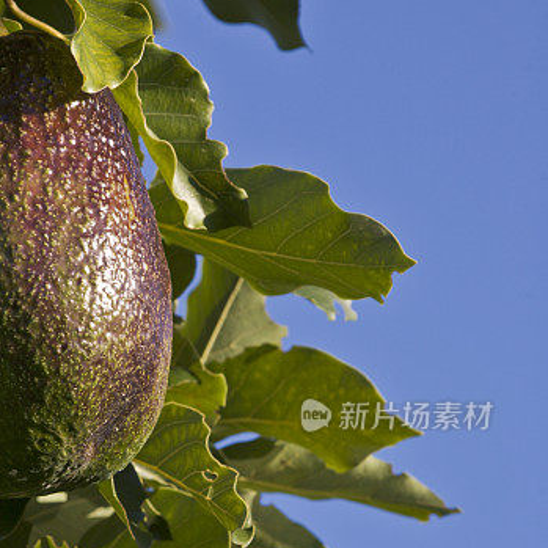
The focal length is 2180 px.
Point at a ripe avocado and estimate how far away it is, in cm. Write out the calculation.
Location: (16, 280)
Edges: (10, 35), (22, 493)
Span in the image = √((22 − 10)² + (493 − 35)²) = 458 px
Physical span ≈ 10.5 cm
Distance = focal length × physical span ÷ span in the image = 2180 × 10.5 ÷ 458 = 50.0 cm
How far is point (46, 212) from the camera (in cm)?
49.5
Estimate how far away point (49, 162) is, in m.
0.50
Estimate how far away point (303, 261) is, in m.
0.56
